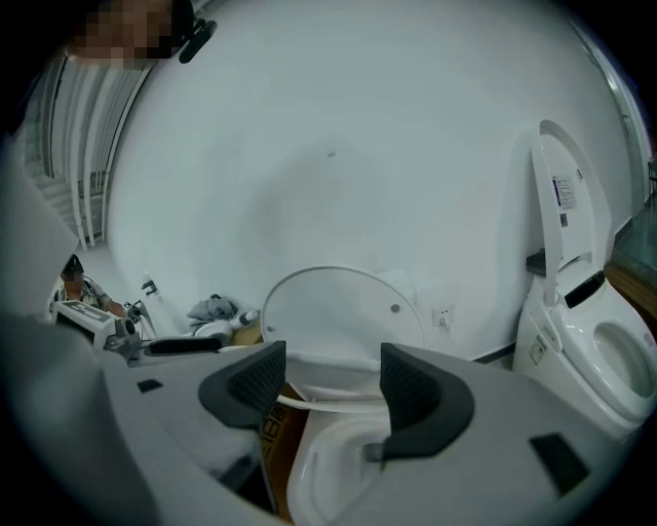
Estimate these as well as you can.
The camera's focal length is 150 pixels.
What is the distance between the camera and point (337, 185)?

It's 0.401 m away.

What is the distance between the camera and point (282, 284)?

It's 0.291 m away.

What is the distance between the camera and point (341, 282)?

It's 0.257 m away.

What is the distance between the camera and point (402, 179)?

It's 0.361 m away.

